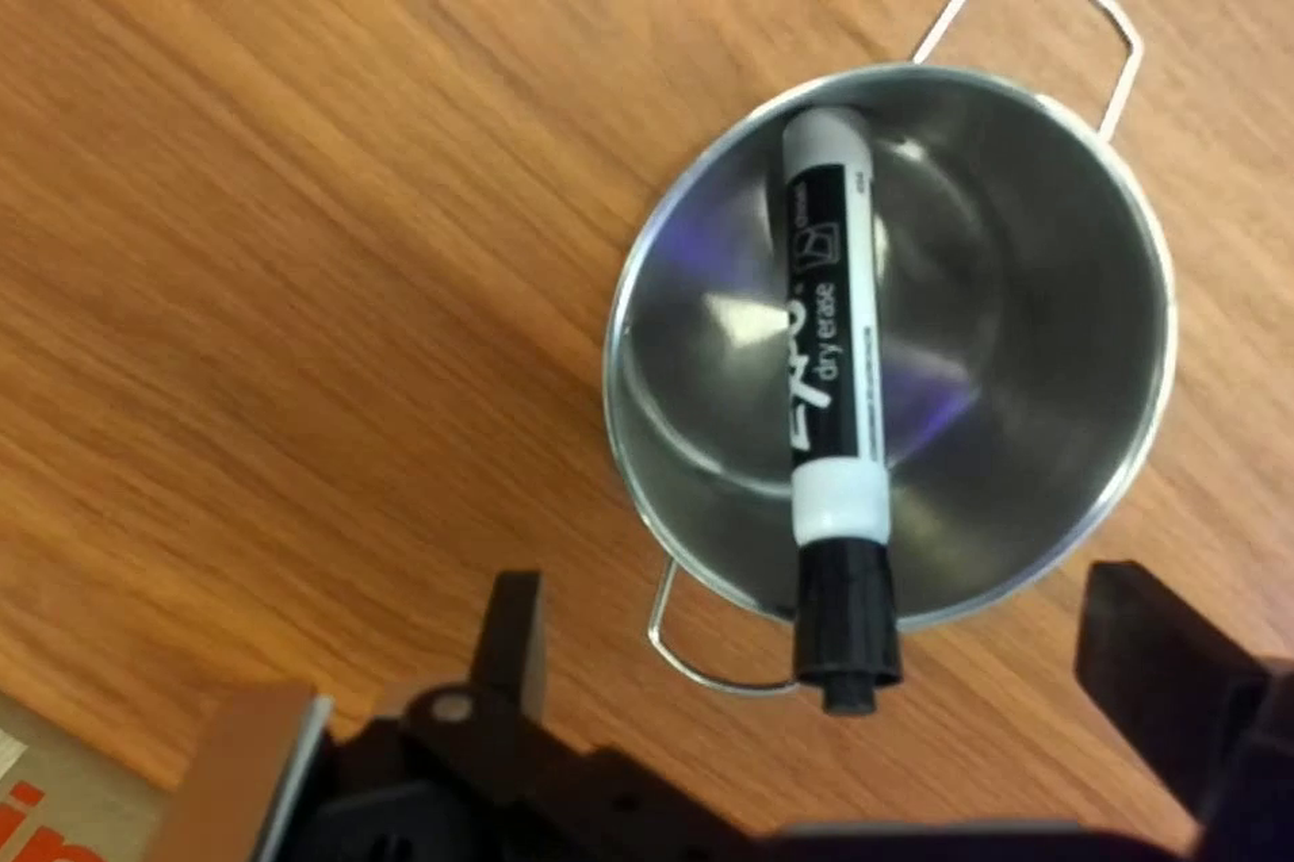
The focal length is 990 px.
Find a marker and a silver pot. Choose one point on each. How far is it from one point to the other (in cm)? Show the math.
Marker: pixel (839, 485), depth ≈ 17.6 cm
Silver pot: pixel (1026, 268), depth ≈ 21.0 cm
Offset in the image plane ≈ 6.5 cm
Depth offset = 21.0 − 17.6 = 3.4 cm
Total distance = √(offset in the image plane² + depth offset²) = √(6.5² + 3.4²) = 7.3 cm
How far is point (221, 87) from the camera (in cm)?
21.5
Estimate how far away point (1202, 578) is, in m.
0.264
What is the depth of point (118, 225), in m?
0.223
